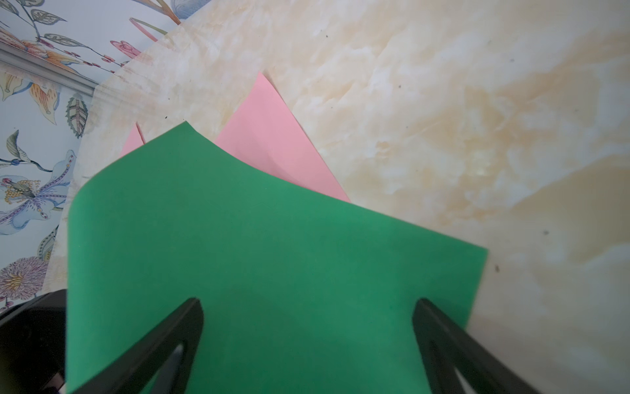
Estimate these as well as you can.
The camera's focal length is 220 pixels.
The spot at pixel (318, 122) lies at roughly 15 cm from the camera.
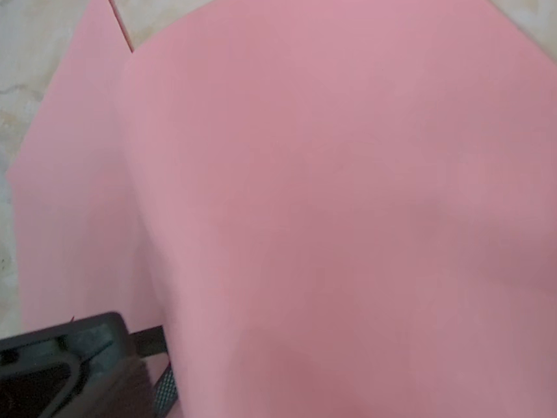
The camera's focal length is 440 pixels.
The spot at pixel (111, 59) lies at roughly 30 cm from the camera.
